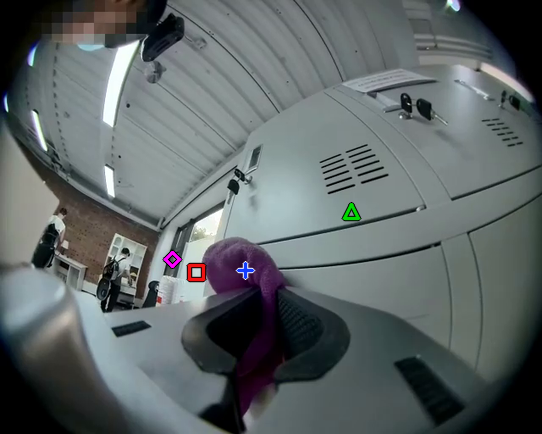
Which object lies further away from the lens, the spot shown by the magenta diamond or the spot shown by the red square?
the spot shown by the magenta diamond
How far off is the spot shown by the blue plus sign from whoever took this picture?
4.1 inches
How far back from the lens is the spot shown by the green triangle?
4.2 inches
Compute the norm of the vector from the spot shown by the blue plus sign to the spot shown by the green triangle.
4.3 inches
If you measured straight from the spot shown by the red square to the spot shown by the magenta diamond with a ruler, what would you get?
59.0 inches
